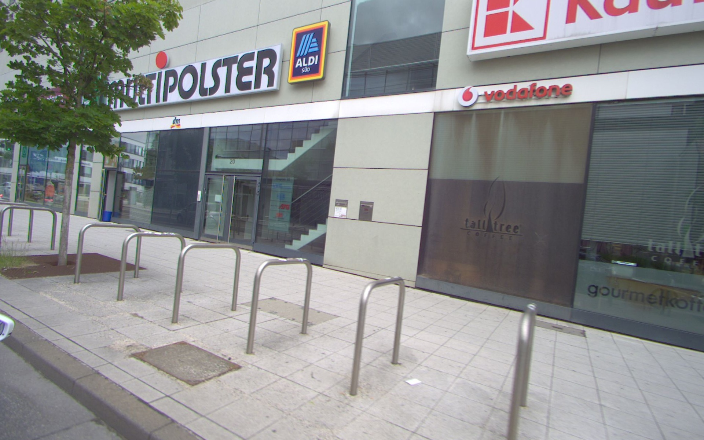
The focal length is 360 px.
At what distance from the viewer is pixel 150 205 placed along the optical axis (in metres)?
14.8

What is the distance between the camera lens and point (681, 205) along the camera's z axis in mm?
5855

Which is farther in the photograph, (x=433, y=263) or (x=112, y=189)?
(x=112, y=189)

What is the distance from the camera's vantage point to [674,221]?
19.3 feet

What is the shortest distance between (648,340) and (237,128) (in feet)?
41.9

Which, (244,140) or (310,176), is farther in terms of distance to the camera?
(244,140)

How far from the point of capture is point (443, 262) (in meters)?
7.82

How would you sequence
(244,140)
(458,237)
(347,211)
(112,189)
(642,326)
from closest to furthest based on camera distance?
(642,326) → (458,237) → (347,211) → (244,140) → (112,189)

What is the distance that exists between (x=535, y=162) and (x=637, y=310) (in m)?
2.98

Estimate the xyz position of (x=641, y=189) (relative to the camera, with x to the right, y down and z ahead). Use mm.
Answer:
(4887, -666, 6152)

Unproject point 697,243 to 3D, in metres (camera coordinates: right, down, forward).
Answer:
(5.42, 0.21, 5.71)

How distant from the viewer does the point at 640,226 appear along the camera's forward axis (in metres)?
6.11

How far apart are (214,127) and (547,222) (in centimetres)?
1019

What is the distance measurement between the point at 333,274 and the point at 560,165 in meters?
5.27

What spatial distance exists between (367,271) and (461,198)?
9.02ft

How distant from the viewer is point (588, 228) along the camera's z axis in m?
6.50

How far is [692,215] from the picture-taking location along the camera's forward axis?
5797 mm

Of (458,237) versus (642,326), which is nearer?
(642,326)

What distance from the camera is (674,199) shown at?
5.94 meters

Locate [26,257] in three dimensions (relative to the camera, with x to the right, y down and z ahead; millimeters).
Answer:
(-5523, 452, 6113)

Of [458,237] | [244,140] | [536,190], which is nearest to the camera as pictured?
[536,190]

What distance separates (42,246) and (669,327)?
40.4 ft

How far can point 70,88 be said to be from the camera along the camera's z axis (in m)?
6.47
